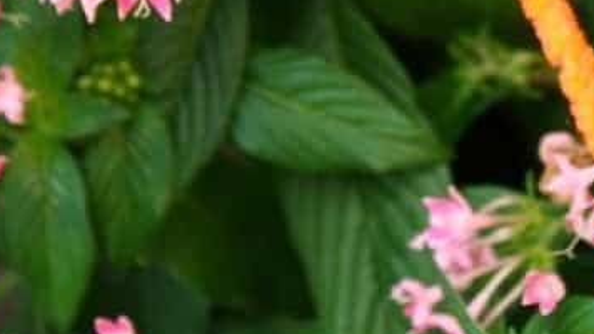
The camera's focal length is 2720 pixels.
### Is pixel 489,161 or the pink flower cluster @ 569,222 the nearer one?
the pink flower cluster @ 569,222

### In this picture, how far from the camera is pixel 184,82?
45.4 centimeters

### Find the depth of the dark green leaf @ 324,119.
44.8 centimeters

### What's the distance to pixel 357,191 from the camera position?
45.7 centimeters

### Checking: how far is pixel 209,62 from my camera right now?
45.7 centimeters

